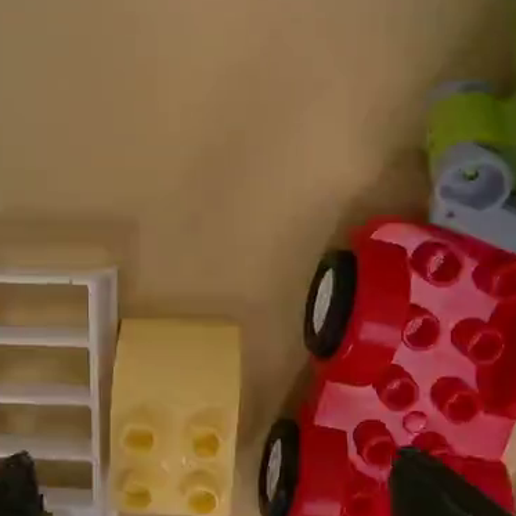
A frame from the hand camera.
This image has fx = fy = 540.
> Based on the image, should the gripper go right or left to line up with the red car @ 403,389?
right
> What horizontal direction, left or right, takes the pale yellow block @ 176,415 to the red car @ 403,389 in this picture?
right
